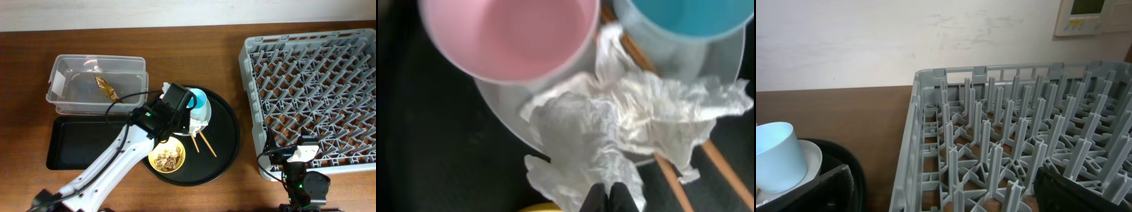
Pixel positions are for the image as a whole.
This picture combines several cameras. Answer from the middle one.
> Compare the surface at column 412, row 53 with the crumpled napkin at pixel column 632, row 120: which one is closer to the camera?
The crumpled napkin at pixel column 632, row 120
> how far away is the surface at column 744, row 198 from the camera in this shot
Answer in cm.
20.1 centimetres
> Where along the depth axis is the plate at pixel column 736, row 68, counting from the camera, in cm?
21.1 centimetres
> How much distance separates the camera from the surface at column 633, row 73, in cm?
19.7 centimetres
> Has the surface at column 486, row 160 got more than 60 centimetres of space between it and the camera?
No
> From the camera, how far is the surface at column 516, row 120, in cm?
22.4 centimetres
